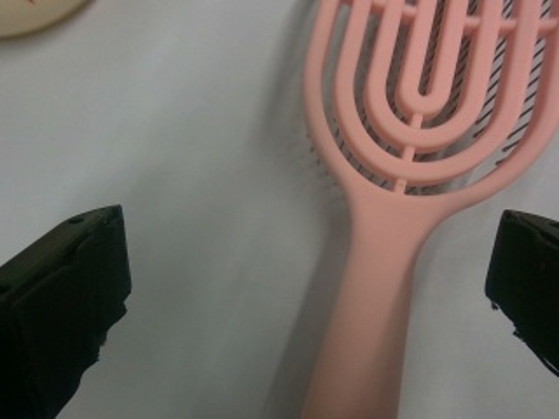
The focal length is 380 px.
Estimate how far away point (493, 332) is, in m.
0.123
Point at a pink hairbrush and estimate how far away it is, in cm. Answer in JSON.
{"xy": [448, 74], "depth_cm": 10.7}
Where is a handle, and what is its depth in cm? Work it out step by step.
Position in the image: (355, 379)
Edge pixels: (334, 307), (407, 323)
Size in pixels = sqrt((407 - 334)^2 + (323 - 307)^2) = 75 px
Physical size ≈ 2.0 cm
Distance from the camera = focal length * physical size / size in pixels = 380 * 2.0 / 75 = 10.1 cm
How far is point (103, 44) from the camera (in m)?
0.155
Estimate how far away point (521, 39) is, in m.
0.104
